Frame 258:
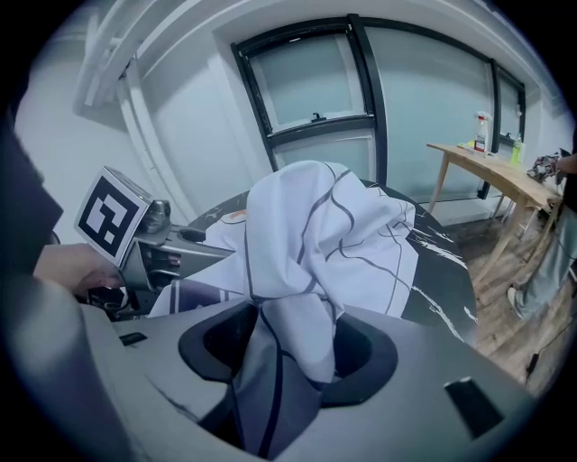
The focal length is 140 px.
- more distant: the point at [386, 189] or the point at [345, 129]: point at [345, 129]
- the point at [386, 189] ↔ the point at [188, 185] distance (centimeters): 135.2
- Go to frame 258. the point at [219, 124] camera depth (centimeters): 69.3
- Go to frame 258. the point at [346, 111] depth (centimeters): 78.8
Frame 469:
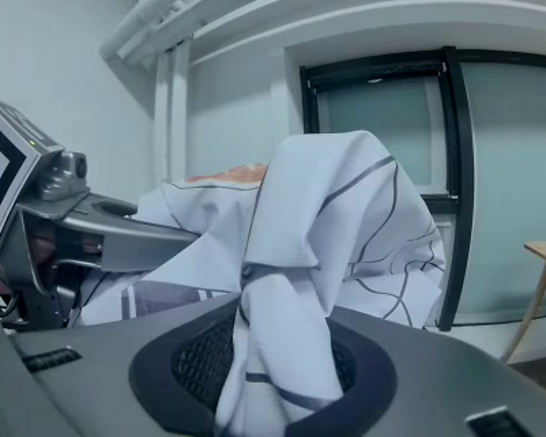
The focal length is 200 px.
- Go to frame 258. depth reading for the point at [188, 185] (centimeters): 100.4
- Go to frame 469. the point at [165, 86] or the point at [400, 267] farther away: point at [165, 86]
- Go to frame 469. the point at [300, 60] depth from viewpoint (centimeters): 99.0
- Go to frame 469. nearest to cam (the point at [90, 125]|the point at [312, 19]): point at [312, 19]
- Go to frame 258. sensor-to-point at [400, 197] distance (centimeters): 25.2
